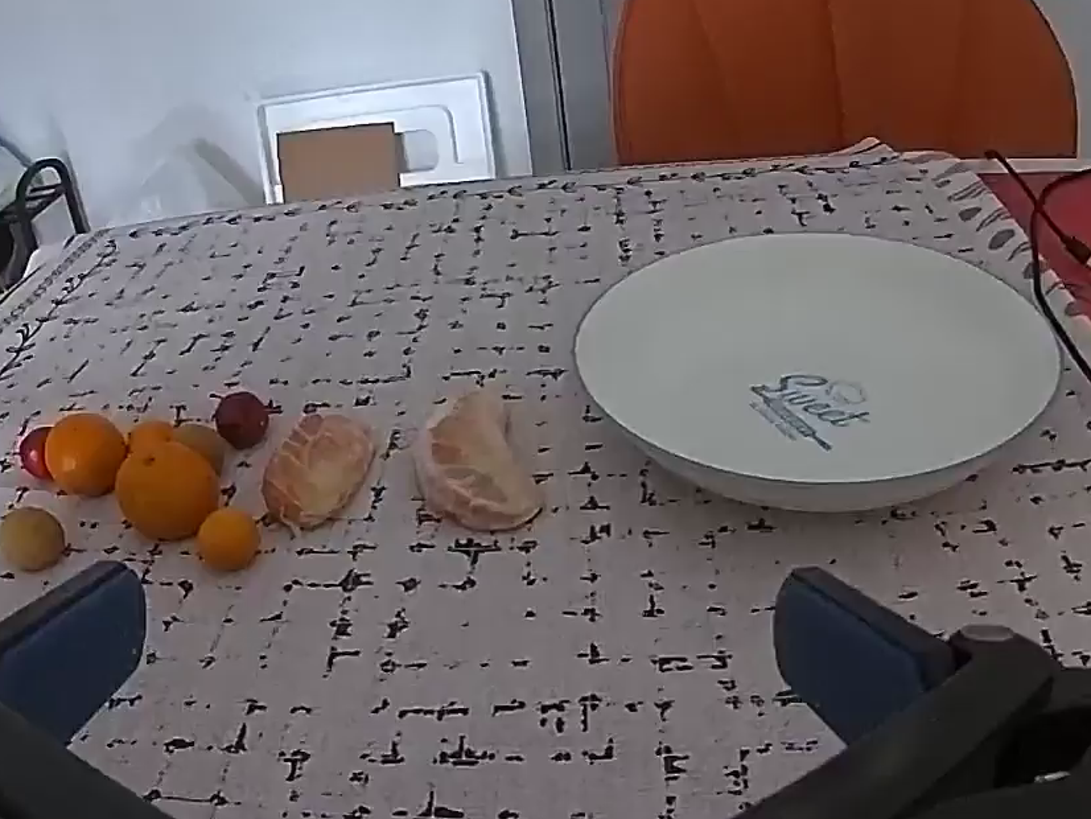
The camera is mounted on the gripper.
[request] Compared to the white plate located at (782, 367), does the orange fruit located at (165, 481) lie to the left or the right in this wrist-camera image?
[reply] left
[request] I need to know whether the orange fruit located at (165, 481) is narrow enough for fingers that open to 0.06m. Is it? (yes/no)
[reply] Yes.
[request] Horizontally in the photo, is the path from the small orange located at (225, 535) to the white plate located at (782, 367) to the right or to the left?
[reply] right
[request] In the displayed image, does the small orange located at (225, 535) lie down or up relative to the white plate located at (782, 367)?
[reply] down
